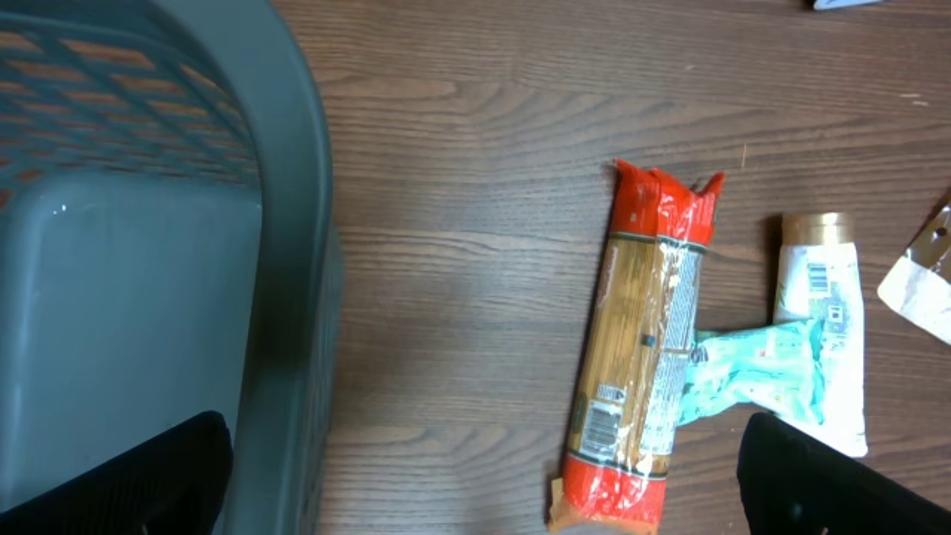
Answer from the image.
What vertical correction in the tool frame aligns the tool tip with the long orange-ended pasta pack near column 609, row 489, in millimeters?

Down: 248 millimetres

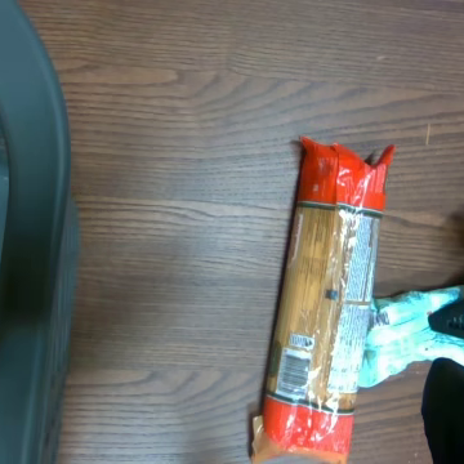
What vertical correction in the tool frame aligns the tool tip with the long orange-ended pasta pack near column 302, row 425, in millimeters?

Down: 251 millimetres

